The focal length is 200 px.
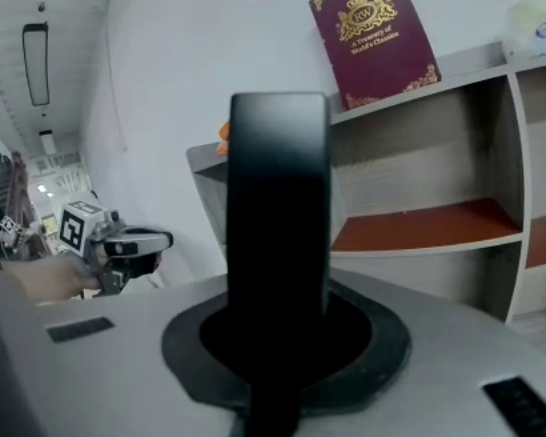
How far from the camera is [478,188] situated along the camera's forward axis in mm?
260

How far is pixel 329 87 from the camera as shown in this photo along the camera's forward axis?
0.34 meters

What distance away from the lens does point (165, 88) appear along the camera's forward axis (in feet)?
2.22

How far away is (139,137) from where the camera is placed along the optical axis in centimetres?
99.0

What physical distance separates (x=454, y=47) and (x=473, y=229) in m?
0.31

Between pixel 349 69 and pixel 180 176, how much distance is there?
806mm

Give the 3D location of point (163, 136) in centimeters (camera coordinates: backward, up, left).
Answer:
(-81.7, 34.6, 51.1)

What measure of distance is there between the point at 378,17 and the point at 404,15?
0.129 feet

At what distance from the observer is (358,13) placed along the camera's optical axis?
0.19 m

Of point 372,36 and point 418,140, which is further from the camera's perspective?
point 418,140

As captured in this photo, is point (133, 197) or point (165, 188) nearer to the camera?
point (165, 188)

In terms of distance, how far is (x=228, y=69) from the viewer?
1.528 feet

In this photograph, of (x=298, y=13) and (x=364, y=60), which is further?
(x=298, y=13)

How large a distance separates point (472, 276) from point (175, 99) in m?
1.07

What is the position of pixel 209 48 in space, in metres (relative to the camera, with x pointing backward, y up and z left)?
(-0.471, 0.504, 0.215)

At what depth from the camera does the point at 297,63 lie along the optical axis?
351 millimetres

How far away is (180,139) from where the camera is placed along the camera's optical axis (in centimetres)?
73.8
